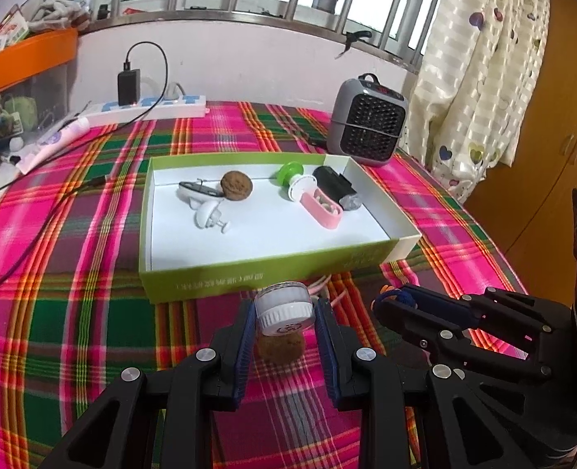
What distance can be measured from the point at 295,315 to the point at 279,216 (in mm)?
153

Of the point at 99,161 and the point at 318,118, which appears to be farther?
the point at 318,118

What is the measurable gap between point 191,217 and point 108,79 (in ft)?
1.676

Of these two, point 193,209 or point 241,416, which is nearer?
point 241,416

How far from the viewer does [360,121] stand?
1.090ft

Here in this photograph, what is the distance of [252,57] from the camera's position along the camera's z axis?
0.486 metres

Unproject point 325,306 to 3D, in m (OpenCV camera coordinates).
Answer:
(0.017, 0.032, 0.109)

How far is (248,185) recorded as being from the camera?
0.789ft

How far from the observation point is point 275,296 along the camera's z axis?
11.1 cm

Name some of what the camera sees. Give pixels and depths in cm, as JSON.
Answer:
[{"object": "small white-capped jar", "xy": [283, 309], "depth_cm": 10.6}]

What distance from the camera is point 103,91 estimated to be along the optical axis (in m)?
0.408

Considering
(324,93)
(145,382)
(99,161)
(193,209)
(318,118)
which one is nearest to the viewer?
(145,382)

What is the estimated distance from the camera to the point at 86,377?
10.2cm

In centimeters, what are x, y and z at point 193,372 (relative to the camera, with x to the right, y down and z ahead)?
(-2.9, 4.3, 6.6)

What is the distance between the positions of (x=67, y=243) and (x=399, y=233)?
0.328 metres

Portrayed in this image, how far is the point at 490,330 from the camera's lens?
11.1 centimetres

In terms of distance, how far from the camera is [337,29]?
1.597 feet

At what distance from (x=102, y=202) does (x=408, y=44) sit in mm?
904
